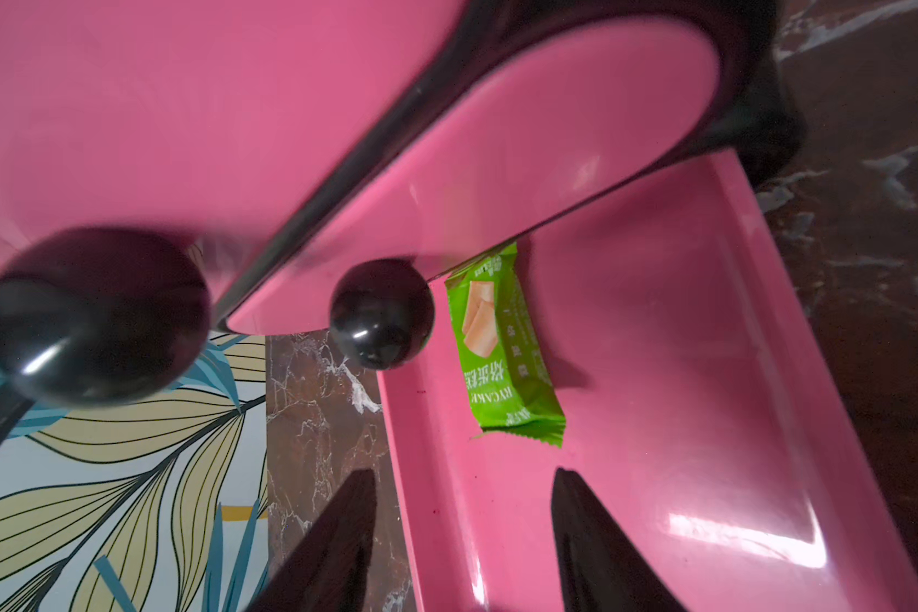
In this image, how far are the gripper's fingertips from the knob at (94,316)?
(A) 8.3 cm
(B) 12.2 cm
(C) 5.6 cm
A
how much further does the gripper need to advance to be level with the green packet at (505,353)
(A) 3.9 cm
(B) 9.2 cm
(C) 6.0 cm
C
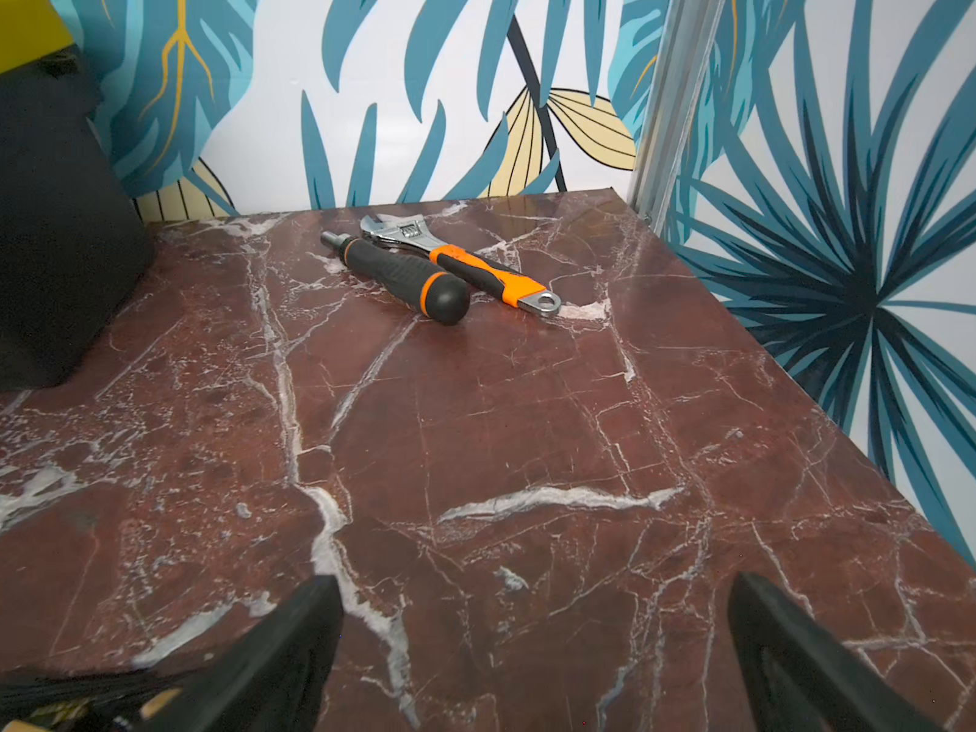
In this image, how far are the gripper's fingertips from the black packet at (53,696)?
(A) 18.5 cm
(B) 10.3 cm
(C) 33.5 cm
A
how much further does the gripper need to advance to be level with the orange-and-black wrench at (465,259)
(A) 13.5 cm
(B) 27.3 cm
B
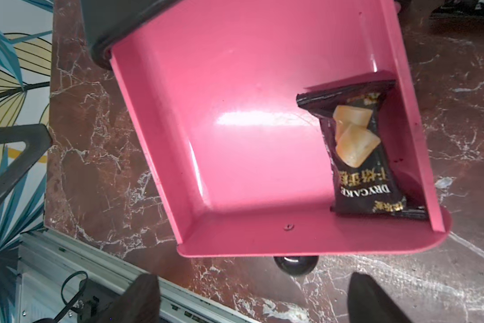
In this image, how far are the gripper's fingertips from the pink drawer at (247,86)?
(A) 18.2 cm
(B) 12.8 cm
B
